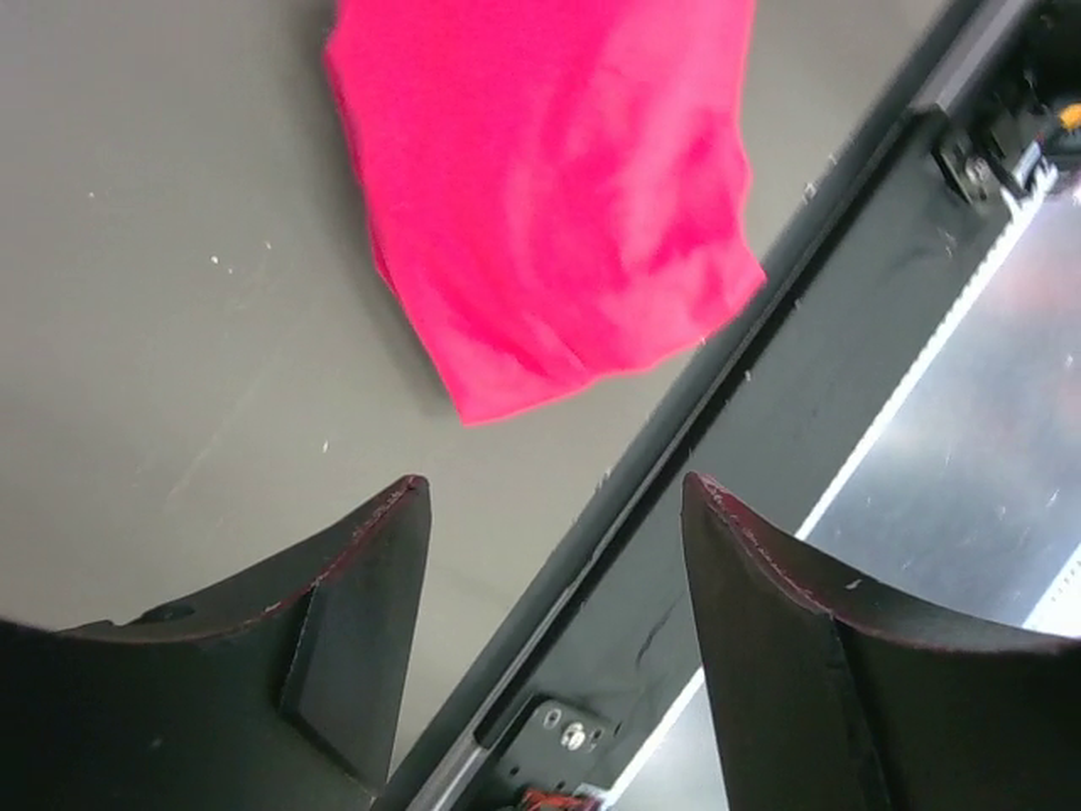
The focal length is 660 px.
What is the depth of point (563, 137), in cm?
23.7
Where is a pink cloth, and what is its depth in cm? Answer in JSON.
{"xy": [549, 161], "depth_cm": 24.0}
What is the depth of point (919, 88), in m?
0.404
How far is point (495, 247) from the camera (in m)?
0.253
